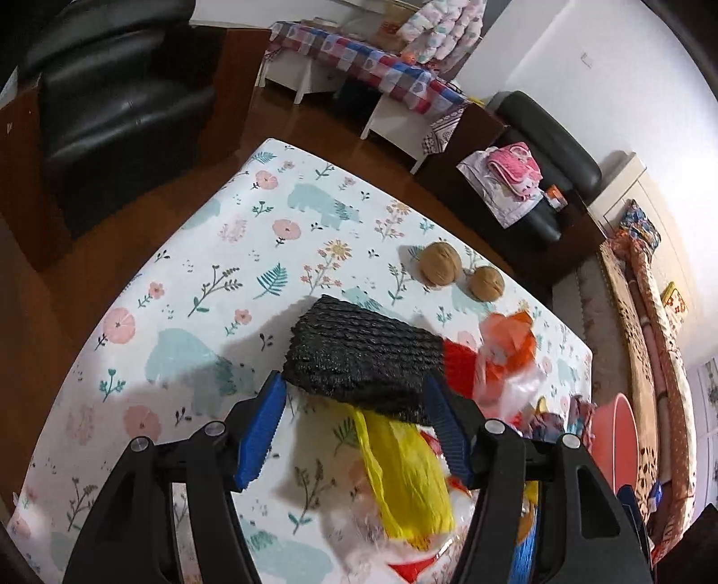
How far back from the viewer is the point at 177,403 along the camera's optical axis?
11.9cm

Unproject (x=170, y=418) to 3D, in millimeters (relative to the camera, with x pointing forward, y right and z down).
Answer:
(113, -99, 60)

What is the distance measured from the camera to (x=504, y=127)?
2.981 feet

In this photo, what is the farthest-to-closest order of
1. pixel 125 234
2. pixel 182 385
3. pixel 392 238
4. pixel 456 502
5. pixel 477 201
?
1. pixel 477 201
2. pixel 125 234
3. pixel 392 238
4. pixel 456 502
5. pixel 182 385

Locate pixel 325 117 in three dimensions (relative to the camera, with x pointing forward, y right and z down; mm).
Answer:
(1401, -193, -1141)

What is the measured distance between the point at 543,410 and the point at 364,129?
61.91 inches

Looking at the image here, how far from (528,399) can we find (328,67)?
1.918 meters

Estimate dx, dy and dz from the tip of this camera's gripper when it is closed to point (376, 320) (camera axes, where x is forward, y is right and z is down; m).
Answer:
(0.046, 0.013, -0.025)

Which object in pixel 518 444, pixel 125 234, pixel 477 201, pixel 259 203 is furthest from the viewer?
pixel 477 201

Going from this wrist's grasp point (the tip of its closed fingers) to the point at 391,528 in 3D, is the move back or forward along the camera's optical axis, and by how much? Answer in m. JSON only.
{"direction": "back", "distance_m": 0.041}

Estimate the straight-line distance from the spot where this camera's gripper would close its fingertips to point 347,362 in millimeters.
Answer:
9

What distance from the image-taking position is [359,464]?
0.471 ft

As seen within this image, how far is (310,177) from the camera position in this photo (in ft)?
0.789

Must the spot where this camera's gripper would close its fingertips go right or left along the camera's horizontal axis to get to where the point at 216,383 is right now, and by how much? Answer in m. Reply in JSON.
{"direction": "left", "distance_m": 0.077}

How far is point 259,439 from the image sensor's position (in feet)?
0.264

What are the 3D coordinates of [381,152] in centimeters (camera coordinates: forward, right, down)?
(139.1, 13.7, -85.9)

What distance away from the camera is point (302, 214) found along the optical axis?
0.220 metres

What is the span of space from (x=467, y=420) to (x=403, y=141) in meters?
1.514

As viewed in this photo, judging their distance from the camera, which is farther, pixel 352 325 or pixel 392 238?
pixel 392 238

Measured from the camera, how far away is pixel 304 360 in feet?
0.412

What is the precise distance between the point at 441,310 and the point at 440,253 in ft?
0.158

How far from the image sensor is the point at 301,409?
0.485 ft

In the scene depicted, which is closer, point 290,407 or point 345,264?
point 290,407

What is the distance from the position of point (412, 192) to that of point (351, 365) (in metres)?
1.310

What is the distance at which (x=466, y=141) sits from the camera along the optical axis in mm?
1044

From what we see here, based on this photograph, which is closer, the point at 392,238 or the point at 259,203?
the point at 259,203

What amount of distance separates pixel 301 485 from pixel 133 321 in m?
0.134
